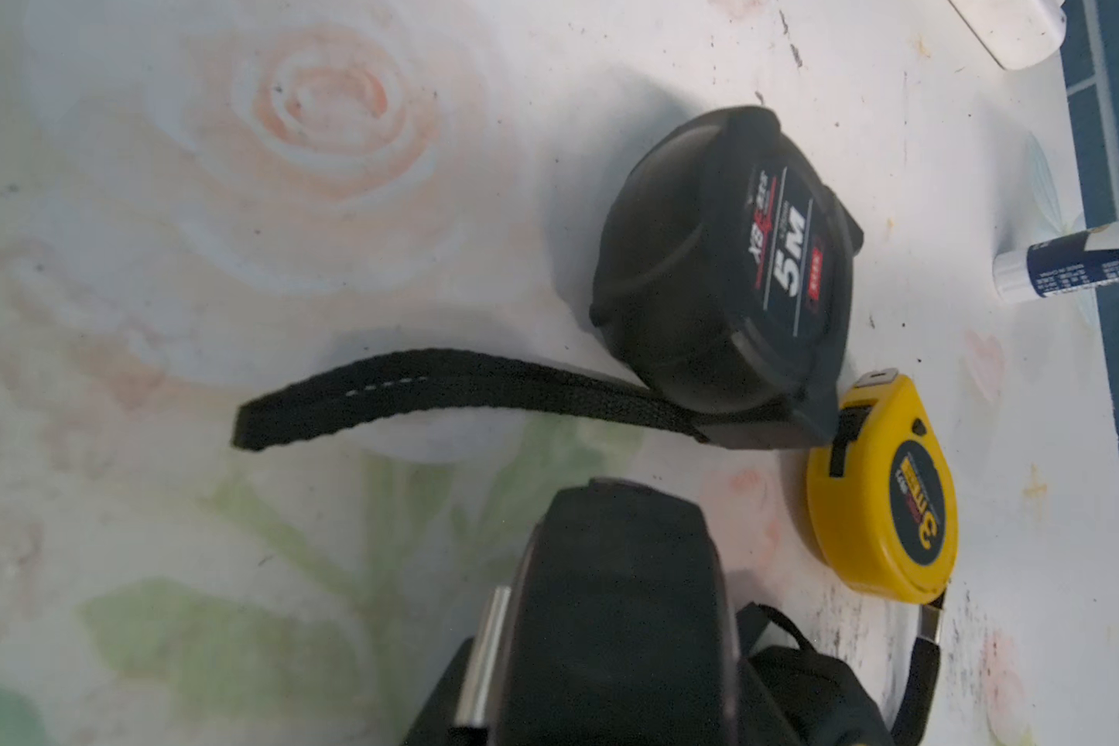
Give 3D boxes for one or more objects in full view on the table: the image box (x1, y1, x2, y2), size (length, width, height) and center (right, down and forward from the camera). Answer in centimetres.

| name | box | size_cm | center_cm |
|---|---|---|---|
| black tape measure | [234, 107, 863, 450] | [13.6, 7.1, 4.4] | [1.0, -2.0, 11.9] |

